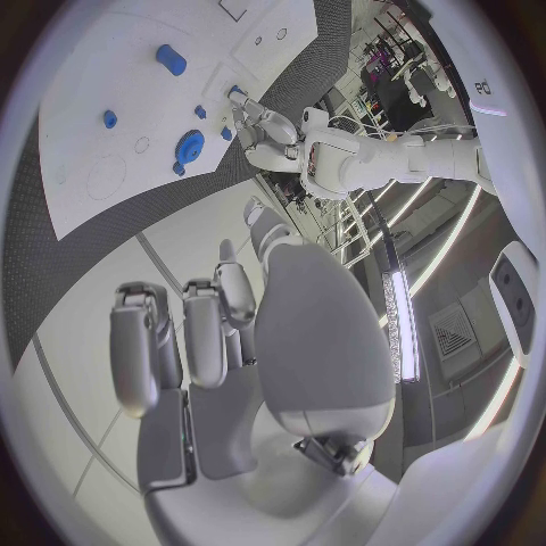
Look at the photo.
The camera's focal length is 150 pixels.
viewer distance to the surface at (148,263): 84.1 centimetres
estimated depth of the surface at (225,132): 27.9 centimetres
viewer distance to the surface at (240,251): 128.9 centimetres
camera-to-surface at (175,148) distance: 21.5 centimetres
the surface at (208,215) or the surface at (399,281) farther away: The surface at (208,215)
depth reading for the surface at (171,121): 16.1 centimetres
